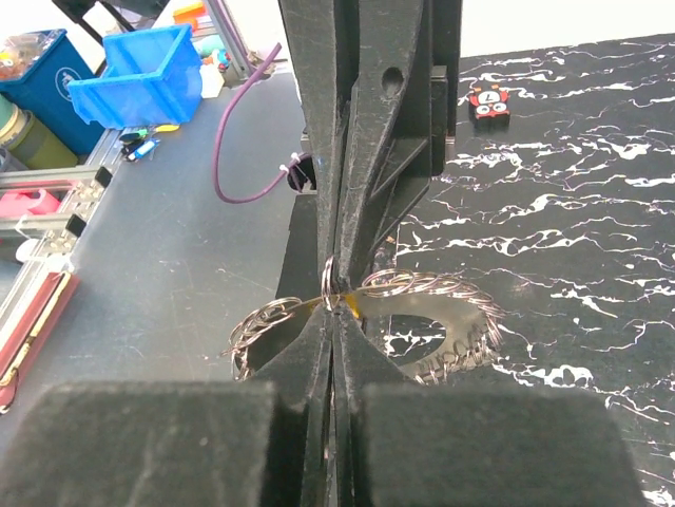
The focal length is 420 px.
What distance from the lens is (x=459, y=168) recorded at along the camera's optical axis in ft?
1.885

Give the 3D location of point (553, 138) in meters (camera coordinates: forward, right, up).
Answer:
(0.563, 0.295, 0.163)

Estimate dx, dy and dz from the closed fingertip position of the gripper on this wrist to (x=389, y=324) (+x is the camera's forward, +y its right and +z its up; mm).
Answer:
(330, 61, -58)

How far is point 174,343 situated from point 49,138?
201.5 cm

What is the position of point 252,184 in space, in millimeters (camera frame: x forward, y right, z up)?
(656, -135, 116)

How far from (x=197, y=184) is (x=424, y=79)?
1.938 ft

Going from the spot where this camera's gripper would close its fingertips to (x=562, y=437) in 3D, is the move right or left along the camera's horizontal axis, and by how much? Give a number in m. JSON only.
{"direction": "right", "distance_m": 0.018}

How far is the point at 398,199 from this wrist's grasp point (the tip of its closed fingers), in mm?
69

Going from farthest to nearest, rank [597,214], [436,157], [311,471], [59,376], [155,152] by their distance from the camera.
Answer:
[155,152]
[59,376]
[597,214]
[436,157]
[311,471]

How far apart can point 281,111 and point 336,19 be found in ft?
2.038

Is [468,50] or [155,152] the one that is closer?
[468,50]

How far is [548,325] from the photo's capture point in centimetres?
43.5

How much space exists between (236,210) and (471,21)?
19.63 inches

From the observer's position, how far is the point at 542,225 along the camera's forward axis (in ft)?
1.634

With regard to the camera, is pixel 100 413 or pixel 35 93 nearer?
pixel 100 413

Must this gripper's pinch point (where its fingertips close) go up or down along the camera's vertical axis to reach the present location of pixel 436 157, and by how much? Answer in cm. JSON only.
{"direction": "up", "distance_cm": 6.7}

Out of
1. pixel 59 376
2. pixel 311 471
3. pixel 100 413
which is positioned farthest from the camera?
pixel 59 376

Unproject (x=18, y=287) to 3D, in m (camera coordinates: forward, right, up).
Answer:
(0.660, -0.517, -0.049)

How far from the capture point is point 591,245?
18.52 inches

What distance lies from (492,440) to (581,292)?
0.486 metres

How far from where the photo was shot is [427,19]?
0.148m

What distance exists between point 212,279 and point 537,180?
1.490 ft

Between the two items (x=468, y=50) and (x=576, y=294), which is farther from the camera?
(x=468, y=50)

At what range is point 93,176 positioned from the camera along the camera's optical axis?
735mm

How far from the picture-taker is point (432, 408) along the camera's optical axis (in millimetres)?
32

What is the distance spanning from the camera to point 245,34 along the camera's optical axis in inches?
31.05

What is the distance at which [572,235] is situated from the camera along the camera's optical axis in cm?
48.2
